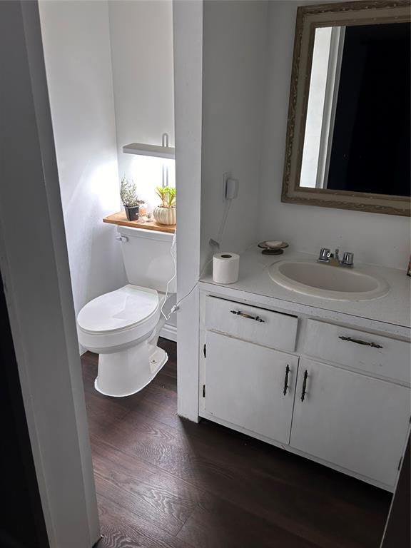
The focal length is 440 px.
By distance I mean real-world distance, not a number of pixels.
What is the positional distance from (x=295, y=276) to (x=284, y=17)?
1158mm

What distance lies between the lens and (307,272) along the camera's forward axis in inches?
80.1

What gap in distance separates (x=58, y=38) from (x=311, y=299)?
1714 millimetres

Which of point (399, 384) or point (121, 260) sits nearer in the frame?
point (399, 384)

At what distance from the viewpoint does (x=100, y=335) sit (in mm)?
2133

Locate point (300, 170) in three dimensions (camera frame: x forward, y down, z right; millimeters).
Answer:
(2096, -497, 453)

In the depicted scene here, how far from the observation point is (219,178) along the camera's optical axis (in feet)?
6.12

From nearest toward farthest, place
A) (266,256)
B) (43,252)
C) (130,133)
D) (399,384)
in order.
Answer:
(43,252) → (399,384) → (266,256) → (130,133)

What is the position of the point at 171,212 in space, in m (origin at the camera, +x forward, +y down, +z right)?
(2.39, -0.33, -0.19)

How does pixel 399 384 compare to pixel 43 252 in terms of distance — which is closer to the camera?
pixel 43 252

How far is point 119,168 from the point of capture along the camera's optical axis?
2.66 metres

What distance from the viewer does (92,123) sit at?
241 centimetres

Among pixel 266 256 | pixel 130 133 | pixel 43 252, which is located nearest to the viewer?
pixel 43 252

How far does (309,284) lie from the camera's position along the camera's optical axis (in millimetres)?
2039

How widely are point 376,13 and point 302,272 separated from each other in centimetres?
110

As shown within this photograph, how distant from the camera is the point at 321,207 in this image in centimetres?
210

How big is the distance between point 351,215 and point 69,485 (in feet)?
5.24

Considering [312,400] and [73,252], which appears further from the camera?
[73,252]

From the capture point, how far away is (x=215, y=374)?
2002 millimetres

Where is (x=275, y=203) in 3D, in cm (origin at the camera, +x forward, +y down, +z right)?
(221, -36, 36)

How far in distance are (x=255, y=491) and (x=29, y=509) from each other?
3.05 ft

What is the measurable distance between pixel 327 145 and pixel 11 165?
1.47 metres

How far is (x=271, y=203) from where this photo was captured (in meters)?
2.23
